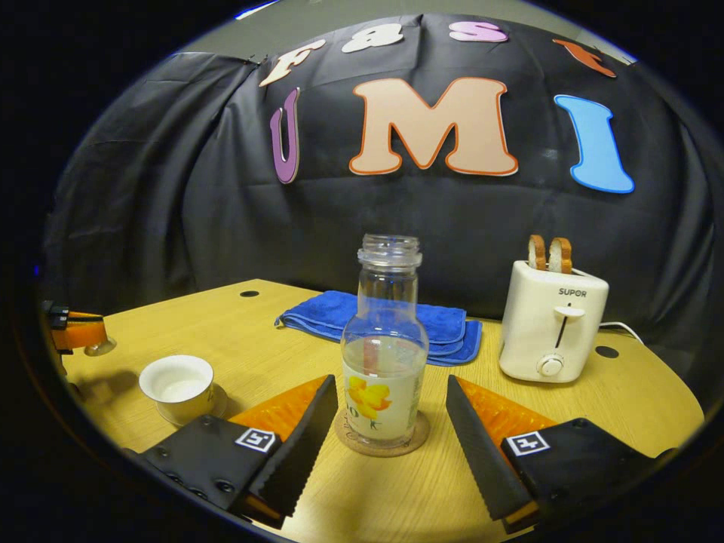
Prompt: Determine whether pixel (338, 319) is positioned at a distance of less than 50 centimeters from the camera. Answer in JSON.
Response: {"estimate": true}

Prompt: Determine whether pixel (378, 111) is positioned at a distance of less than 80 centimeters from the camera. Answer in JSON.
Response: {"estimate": true}

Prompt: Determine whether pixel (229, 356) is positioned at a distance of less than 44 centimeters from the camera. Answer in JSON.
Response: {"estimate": true}

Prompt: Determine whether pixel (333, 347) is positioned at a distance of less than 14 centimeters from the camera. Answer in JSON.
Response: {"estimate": false}

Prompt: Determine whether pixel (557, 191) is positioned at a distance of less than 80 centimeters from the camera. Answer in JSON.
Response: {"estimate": true}

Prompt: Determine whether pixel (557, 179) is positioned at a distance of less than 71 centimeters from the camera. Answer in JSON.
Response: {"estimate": true}

